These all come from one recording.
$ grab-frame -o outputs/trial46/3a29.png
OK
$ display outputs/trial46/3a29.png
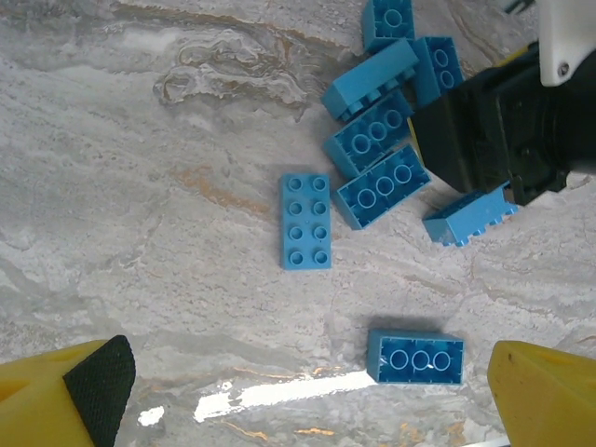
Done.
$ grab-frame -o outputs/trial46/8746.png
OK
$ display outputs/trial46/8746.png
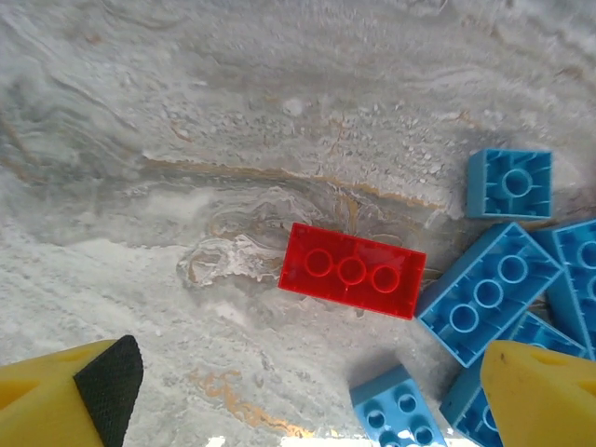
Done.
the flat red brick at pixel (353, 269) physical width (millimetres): 32
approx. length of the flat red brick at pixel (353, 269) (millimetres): 64
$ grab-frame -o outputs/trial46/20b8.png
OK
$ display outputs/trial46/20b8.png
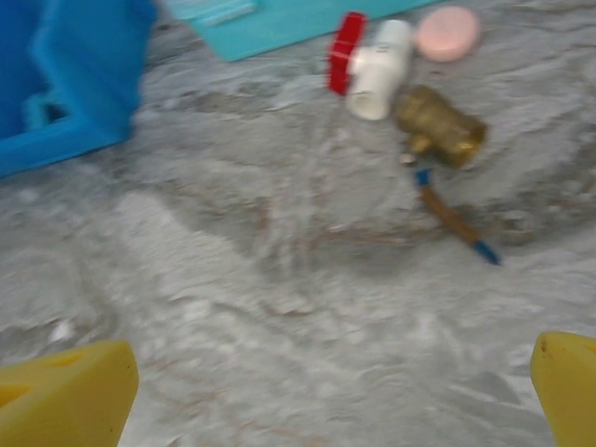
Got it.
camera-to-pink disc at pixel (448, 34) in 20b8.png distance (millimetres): 314
